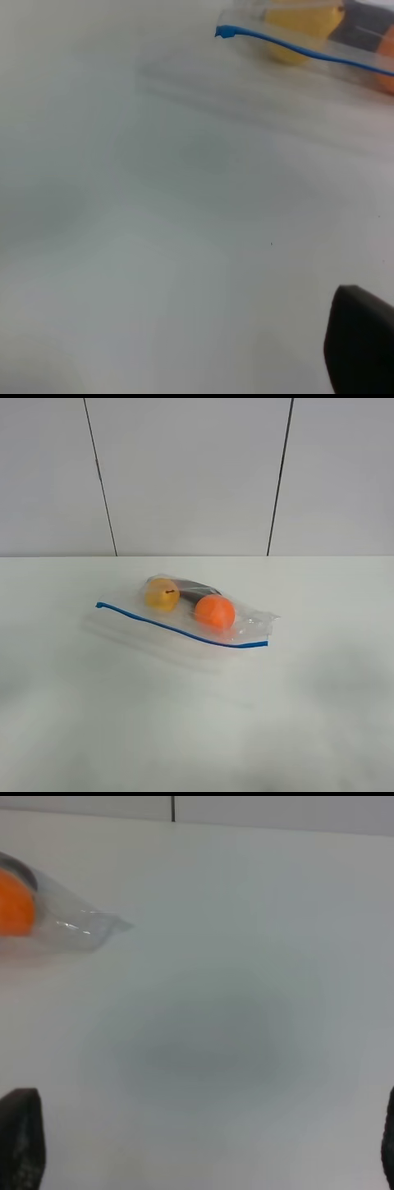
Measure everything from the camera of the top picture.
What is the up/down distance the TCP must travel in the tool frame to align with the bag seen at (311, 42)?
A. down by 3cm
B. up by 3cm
B. up by 3cm
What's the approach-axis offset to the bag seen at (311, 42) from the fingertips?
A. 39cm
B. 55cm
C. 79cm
A. 39cm
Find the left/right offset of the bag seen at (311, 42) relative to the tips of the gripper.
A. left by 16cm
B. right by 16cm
B. right by 16cm
